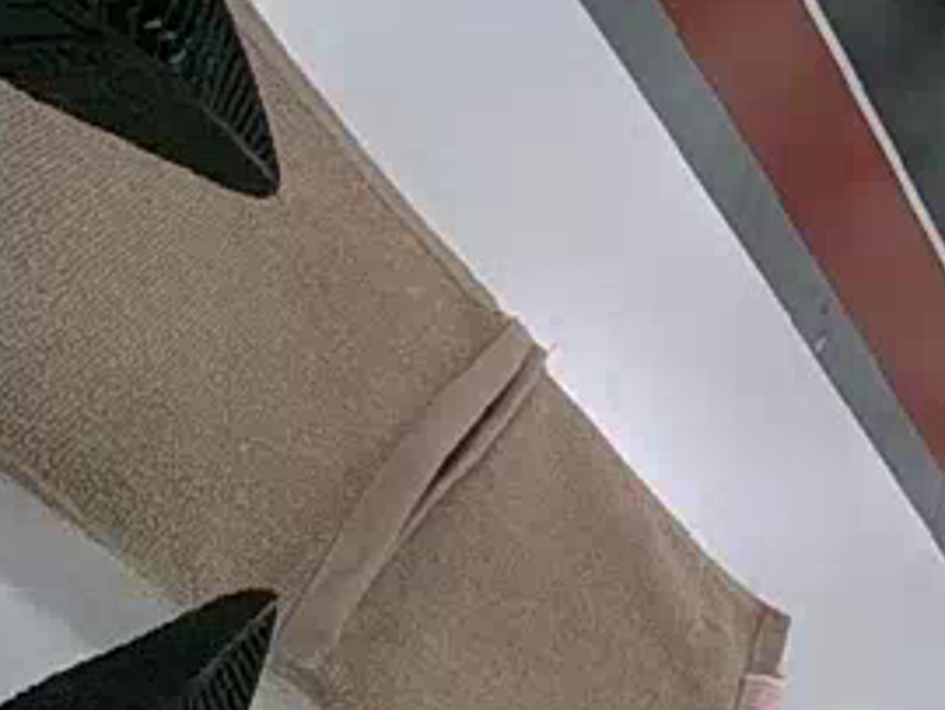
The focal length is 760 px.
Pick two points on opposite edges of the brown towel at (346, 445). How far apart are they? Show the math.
Actual span ≈ 16.7 cm
Endpoints: (176, 593), (499, 314)
Apparent span = √((499 - 176)² + (593 - 314)²) = 427 px
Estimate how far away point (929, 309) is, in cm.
274.7
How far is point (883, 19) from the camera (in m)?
3.010
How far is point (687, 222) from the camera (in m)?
0.460
